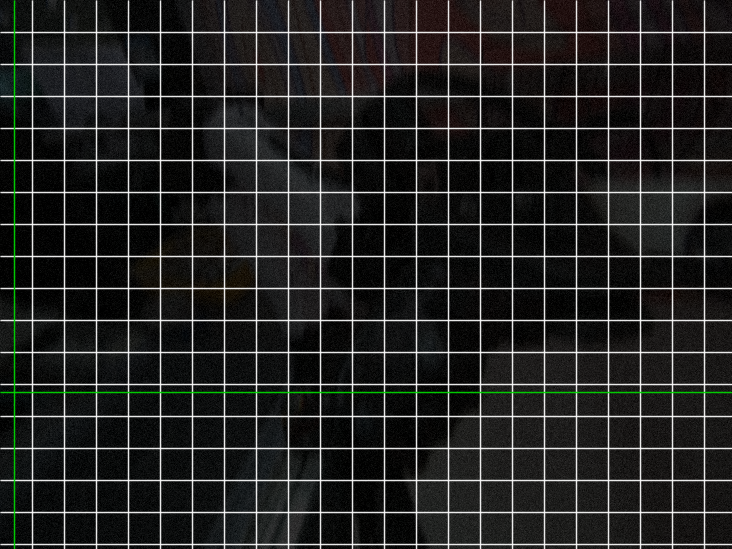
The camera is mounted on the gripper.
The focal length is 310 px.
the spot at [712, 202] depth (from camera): 5.0 inches.
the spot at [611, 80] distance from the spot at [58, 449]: 39.9 inches.
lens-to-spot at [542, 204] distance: 5.0 inches.
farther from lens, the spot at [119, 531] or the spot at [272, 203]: The spot at [119, 531].
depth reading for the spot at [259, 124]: 12.1 inches.
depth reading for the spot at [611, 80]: 17.8 inches.
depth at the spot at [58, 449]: 19.8 inches.
